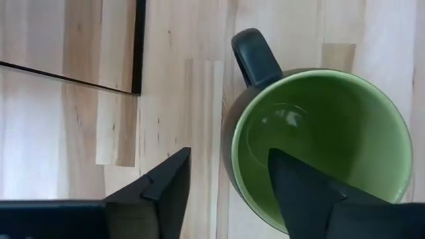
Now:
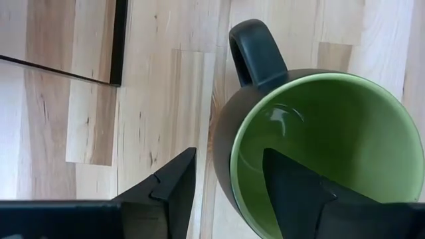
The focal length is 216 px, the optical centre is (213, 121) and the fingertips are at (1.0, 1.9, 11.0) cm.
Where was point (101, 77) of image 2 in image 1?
[124, 87]
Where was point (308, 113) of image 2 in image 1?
[311, 111]
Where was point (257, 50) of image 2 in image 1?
[254, 54]
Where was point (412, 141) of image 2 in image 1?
[401, 136]
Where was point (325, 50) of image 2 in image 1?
[328, 51]
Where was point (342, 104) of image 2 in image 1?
[338, 99]
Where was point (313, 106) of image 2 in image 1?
[314, 103]
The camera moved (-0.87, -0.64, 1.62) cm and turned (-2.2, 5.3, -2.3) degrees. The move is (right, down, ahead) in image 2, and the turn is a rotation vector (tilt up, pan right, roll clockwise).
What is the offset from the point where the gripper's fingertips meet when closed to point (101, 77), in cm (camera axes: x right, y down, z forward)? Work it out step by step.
In image 1: (124, 87)
Lens distortion: small
Without the rotation = (124, 87) rotated by (2.2, -5.3, 2.3) degrees = (101, 73)
Shift in y = 73 - 77 = -4 px, too small to triangulate
Estimated depth ~ 20.0 cm
Right of the camera = (x - centre x) * depth / focal length = (101 - 213) * 20.0 / 216 = -10.4 cm
Down from the camera = (y - centre y) * depth / focal length = (77 - 121) * 20.0 / 216 = -4.1 cm
From the fingertips = (right, down, depth) - fingertips = (-10.4, -4.1, 20.0) - (1.0, 1.9, 11.0) = (-11.4, -6.0, 9.0) cm
Between the fingers? no
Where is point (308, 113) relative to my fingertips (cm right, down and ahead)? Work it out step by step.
In image 1: (311, 111)
Lens distortion: small
Without the rotation = (311, 111) rotated by (2.2, -5.3, 2.3) degrees = (288, 107)
Shift in x = 288 - 308 = -20 px
Pixels from centre = 288 - 213 = 75 px
Depth = (focal length * move right - pixels from centre * move ahead) / shift = (216 * (-0.87) - 75 * 1.62) / (-20) = (-187.92 - 121.5) / (-20) = -309.42 / (-20) = 15.5 cm
Right of the camera = (x - centre x) * depth / focal length = (308 - 213) * 15.5 / 216 = 6.8 cm
Down from the camera = (y - centre y) * depth / focal length = (113 - 121) * 15.5 / 216 = -0.6 cm
From the fingertips = (right, down, depth) - fingertips = (6.8, -0.6, 15.5) - (1.0, 1.9, 11.0) = (5.8, -2.5, 4.5) cm
Between the fingers? no
